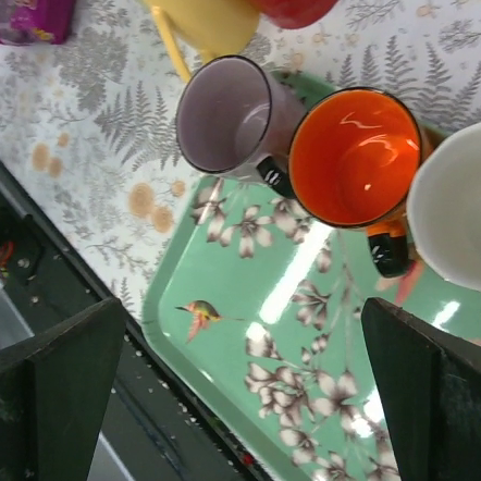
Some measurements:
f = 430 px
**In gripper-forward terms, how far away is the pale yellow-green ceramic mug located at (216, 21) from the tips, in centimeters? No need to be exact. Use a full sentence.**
The forward distance from the fingertips along the approach axis to the pale yellow-green ceramic mug located at (216, 21) is 32 centimeters.

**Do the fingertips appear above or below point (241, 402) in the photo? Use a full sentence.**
In the photo, the fingertips are above point (241, 402).

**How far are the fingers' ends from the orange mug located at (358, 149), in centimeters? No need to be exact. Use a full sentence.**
The straight-line distance between the gripper tips and the orange mug located at (358, 149) is 24 centimeters.

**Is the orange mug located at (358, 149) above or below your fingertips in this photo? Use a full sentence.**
The orange mug located at (358, 149) appears above the fingertips in the photo.

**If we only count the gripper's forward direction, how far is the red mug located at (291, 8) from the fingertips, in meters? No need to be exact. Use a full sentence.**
The forward offset of the red mug located at (291, 8) from the gripper's fingertips along the gripper's pointing direction is 0.31 meters.

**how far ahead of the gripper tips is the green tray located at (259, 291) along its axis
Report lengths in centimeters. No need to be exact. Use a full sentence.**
Measured along the approach axis, the fingertips are short of the green tray located at (259, 291) by 15 centimeters.

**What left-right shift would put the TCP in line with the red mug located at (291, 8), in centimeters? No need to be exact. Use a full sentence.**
The horizontal offset in the image from the tool tip to the red mug located at (291, 8) is 4 centimeters right.

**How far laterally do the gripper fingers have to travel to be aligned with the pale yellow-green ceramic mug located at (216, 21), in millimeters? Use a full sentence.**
Laterally, the pale yellow-green ceramic mug located at (216, 21) lies away from the gripper tips by 24 millimeters left.

